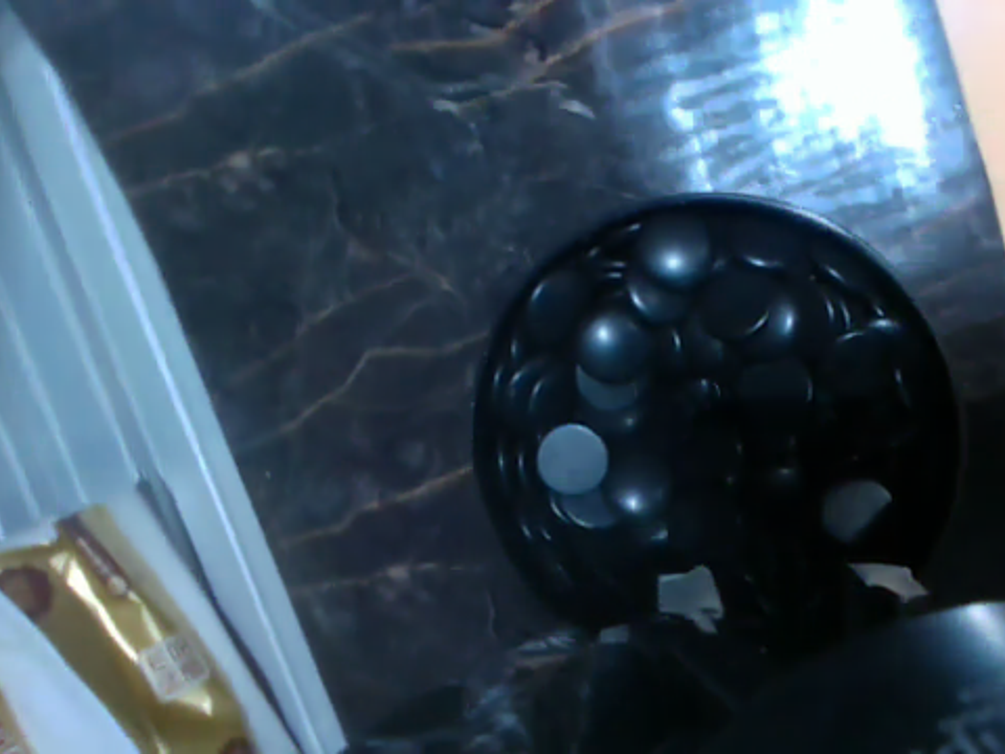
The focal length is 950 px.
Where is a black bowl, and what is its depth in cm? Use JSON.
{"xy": [717, 409], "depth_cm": 25.5}
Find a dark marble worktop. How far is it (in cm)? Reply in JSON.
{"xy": [308, 231], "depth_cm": 30.9}
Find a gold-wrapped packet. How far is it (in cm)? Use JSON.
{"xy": [80, 641], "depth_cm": 28.9}
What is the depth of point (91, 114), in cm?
31.4
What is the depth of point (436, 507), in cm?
32.0
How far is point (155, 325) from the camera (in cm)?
32.6
